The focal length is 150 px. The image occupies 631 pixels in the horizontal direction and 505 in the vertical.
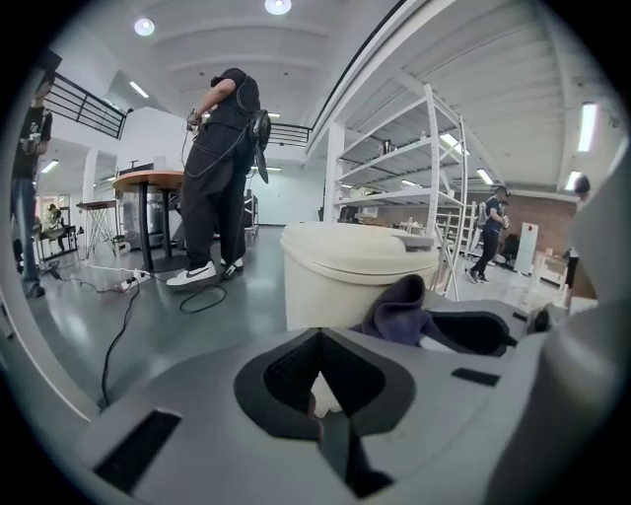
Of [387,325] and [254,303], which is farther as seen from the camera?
[254,303]

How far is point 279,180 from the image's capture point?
5.278 meters

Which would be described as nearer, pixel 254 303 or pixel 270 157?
pixel 254 303

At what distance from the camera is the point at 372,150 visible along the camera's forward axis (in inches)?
76.80

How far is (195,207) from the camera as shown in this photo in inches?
27.84

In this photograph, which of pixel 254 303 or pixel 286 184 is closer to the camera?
pixel 254 303

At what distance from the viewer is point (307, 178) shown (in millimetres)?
5554

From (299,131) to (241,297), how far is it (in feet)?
18.657

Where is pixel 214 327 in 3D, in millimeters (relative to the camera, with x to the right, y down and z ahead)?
(-424, 306, 505)

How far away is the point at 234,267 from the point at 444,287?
206.4cm

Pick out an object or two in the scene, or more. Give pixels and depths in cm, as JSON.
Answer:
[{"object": "bin", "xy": [354, 272], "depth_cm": 13.5}, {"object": "cloth", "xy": [400, 310], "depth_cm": 12.4}]

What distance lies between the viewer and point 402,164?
4.684ft

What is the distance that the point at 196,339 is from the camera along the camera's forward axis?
42.1 cm

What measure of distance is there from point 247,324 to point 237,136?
41.59 inches

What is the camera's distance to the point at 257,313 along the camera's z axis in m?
0.650

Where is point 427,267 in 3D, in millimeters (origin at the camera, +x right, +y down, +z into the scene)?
(138, 17, 161)

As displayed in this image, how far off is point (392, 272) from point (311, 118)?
24.012ft

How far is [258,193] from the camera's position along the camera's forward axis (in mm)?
5192
